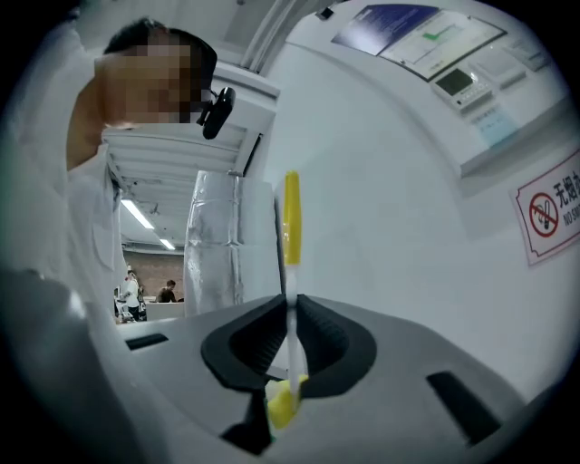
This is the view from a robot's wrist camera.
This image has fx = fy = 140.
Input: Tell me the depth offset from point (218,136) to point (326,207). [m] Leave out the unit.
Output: -0.862
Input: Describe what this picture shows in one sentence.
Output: In a fisheye view, black gripper jaws hold a thin white object with a yellow end, while a person in white with a blurred face leans in at the left and a no-smoking sign hangs on the white wall at the right.
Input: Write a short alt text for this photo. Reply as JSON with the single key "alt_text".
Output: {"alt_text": "Fisheye view of a gripper holding a thin white and yellow object, with a person in white leaning in at the left"}
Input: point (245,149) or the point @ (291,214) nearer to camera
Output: point @ (291,214)
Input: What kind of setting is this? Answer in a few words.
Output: Indoor room with white walls
